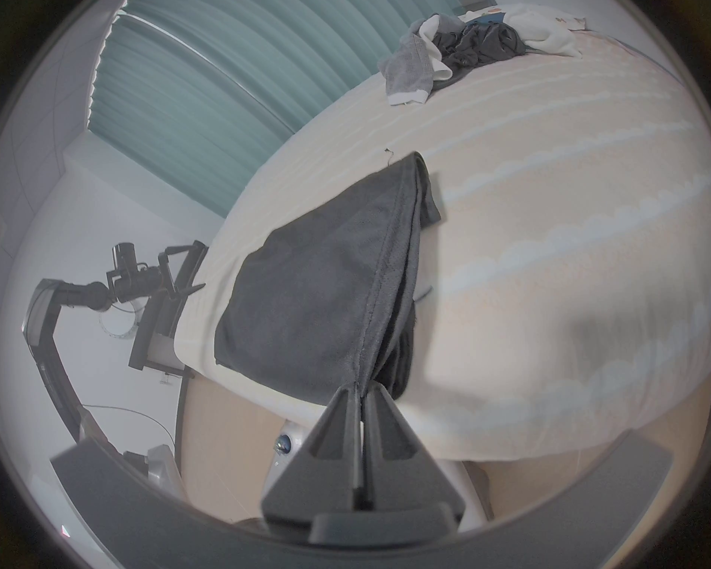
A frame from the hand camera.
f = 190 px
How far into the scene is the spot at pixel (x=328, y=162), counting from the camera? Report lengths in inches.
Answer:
Estimated at 13.1 inches.
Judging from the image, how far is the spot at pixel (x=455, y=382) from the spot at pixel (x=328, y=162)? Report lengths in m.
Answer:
Around 0.389 metres, point to point.
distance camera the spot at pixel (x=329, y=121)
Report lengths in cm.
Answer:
The spot at pixel (x=329, y=121) sits about 56.1 centimetres away.
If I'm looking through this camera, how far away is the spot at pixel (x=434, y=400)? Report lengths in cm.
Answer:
The camera is 8.9 centimetres from the spot at pixel (x=434, y=400).
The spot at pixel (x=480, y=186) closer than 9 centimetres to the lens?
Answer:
No.
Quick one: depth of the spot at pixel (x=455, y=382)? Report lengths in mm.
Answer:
Looks like 87 millimetres.
